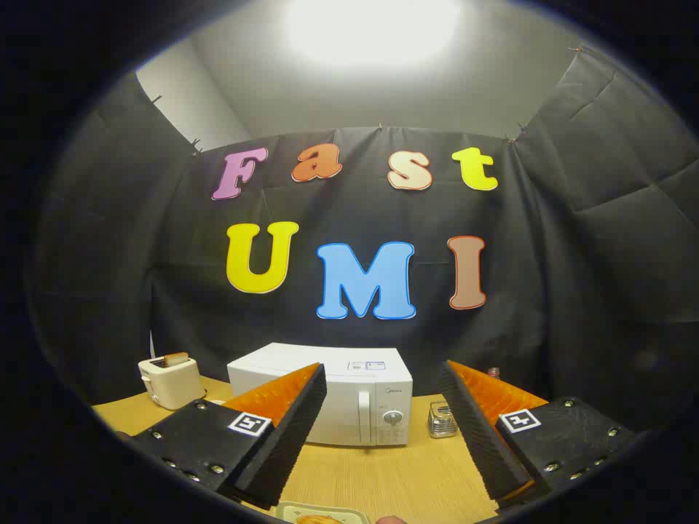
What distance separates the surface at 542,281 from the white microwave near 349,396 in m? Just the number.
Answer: 0.771
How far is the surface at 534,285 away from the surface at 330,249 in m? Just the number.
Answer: 0.756
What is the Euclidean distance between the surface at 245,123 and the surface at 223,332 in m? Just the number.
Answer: 2.333
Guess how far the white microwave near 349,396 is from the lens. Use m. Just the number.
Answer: 0.391
